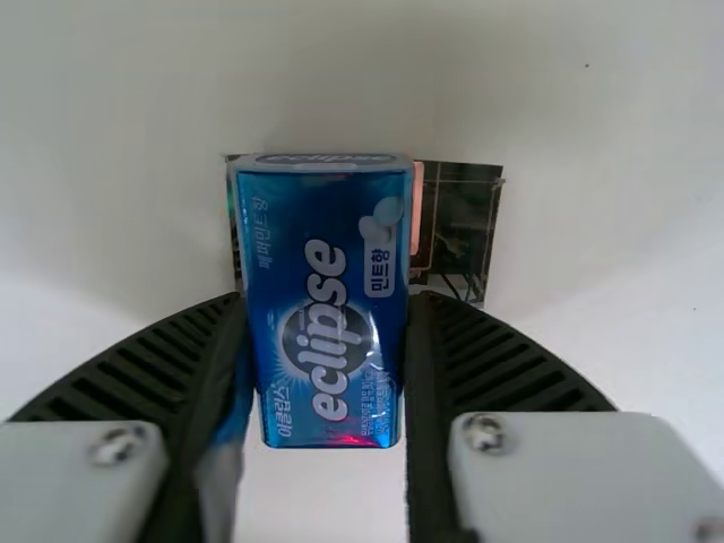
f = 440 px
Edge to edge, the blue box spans 38 mm.
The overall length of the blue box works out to 76 mm.
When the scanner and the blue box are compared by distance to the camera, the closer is the blue box.
